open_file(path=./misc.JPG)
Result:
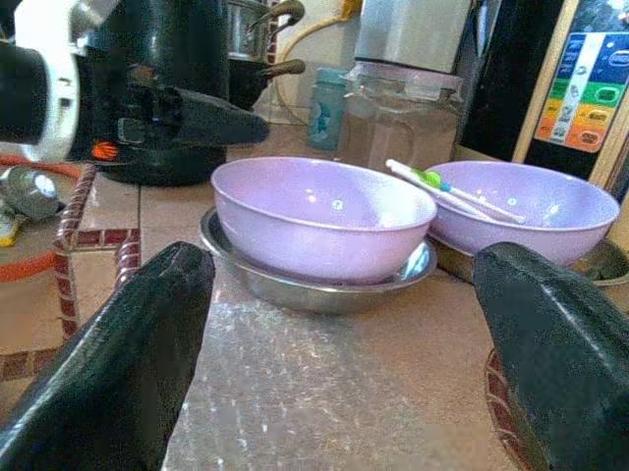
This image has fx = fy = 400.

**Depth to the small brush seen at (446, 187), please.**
33 centimeters, roughly.

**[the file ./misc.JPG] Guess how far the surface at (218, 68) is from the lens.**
About 41 centimeters.

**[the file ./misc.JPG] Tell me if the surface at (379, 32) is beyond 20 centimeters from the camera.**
Yes

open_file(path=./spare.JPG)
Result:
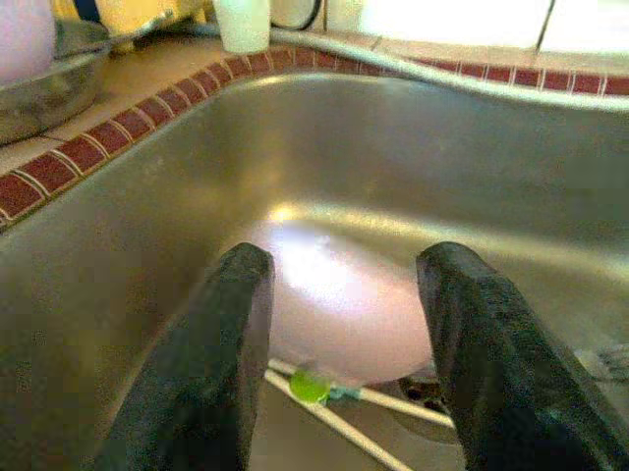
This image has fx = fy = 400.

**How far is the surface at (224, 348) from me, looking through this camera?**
About 6 centimeters from the camera.

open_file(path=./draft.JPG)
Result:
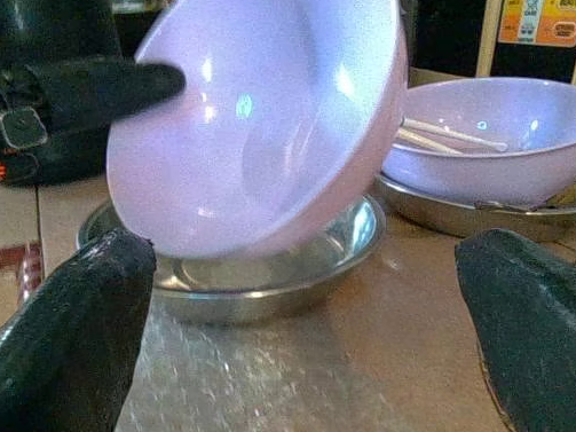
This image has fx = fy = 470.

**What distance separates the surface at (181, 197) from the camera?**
About 23 centimeters.

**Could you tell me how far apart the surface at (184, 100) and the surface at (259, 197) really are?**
Just about 7 centimeters.

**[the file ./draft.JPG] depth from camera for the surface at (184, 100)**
Its depth is about 24 centimeters.

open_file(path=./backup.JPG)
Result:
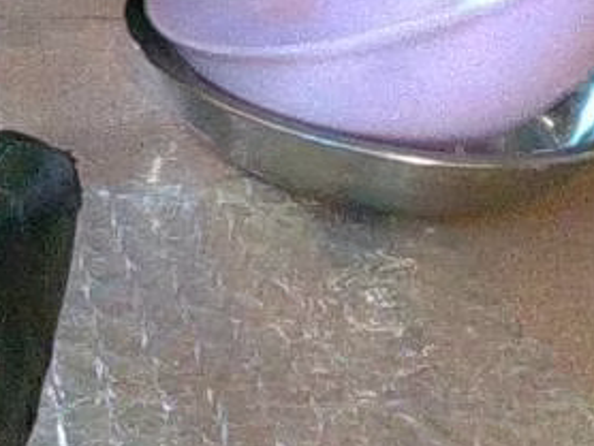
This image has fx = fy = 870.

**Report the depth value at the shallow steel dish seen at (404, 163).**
That's 21 centimeters.

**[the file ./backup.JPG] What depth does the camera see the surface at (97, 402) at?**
Approximately 18 centimeters.

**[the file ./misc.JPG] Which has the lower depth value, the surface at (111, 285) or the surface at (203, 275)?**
The surface at (203, 275) is the nearer one.

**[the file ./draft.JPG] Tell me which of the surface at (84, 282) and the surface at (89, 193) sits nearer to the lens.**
Pretty sure it's the surface at (84, 282).

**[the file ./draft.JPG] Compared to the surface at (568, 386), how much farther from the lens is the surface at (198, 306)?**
Depth difference is 14 centimeters.

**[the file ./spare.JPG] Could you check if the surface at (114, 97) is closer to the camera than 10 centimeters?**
No

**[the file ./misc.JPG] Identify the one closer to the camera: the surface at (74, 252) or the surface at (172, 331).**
The surface at (172, 331) is closer.

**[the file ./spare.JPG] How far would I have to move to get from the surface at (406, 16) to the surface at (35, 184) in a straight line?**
Approximately 33 centimeters.

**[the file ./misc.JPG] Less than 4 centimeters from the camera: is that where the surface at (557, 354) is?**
No

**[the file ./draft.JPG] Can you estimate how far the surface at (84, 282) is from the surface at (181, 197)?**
Close to 17 centimeters.

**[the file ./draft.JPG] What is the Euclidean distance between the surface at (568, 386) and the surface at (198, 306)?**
Roughly 16 centimeters in a straight line.

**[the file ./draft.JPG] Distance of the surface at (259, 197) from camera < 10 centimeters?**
No

